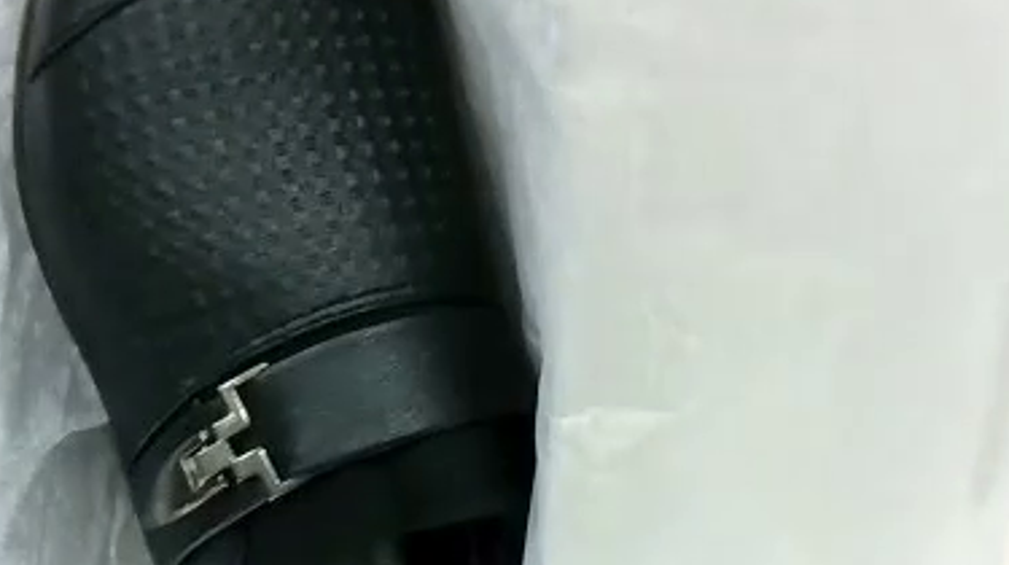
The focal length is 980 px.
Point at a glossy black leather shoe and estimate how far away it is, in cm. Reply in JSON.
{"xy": [254, 189], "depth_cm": 15.4}
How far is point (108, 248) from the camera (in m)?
0.166
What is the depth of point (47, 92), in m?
0.160
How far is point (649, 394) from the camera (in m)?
0.169
